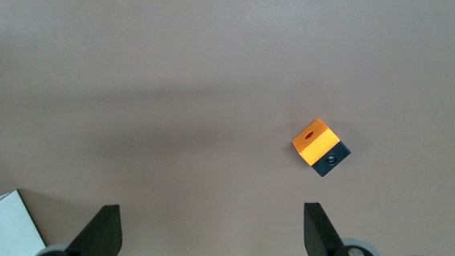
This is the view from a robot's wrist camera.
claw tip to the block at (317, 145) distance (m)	0.423
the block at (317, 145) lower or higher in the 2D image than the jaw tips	higher
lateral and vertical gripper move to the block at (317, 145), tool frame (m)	0.165 right and 0.075 down
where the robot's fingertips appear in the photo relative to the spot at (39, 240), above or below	above
